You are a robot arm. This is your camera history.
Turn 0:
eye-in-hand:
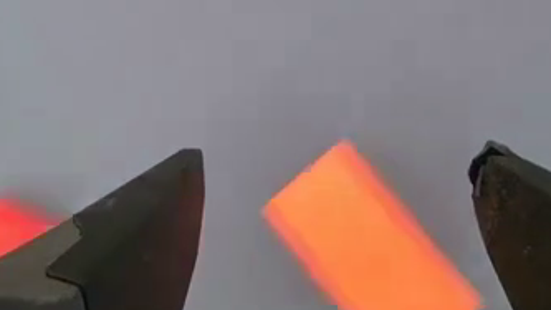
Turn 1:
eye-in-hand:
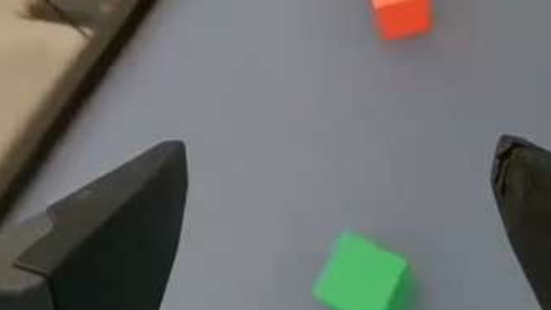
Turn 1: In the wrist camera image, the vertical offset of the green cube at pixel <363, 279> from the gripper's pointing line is ninety-one millimetres down.
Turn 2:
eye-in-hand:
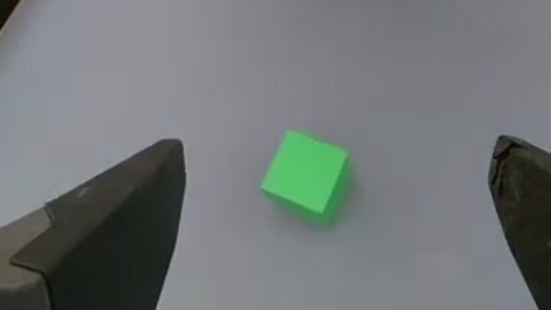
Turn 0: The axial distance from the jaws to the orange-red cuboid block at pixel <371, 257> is thirty millimetres.
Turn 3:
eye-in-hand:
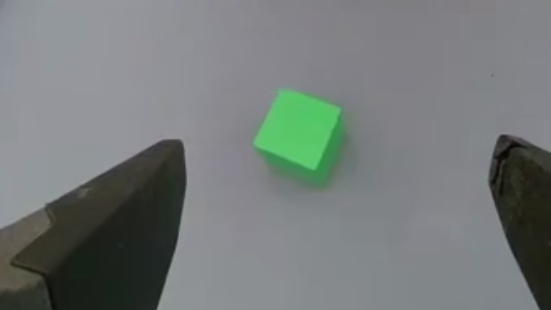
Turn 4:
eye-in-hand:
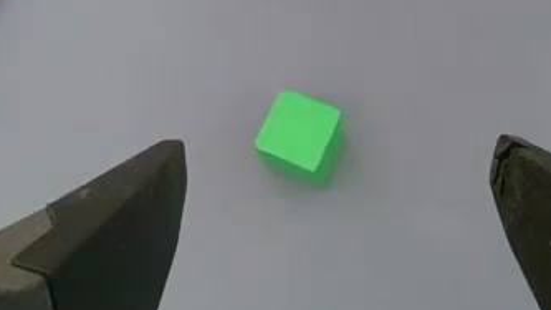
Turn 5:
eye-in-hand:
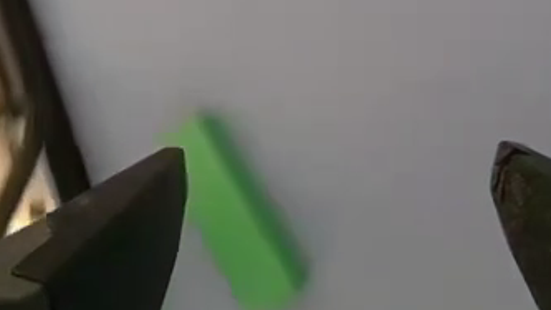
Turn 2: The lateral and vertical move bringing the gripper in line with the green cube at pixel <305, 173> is three millimetres left and sixty-three millimetres down.
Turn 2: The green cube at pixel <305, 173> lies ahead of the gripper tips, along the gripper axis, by one hundred nine millimetres.
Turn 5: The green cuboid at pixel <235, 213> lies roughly ninety-nine millimetres from the fingertips.
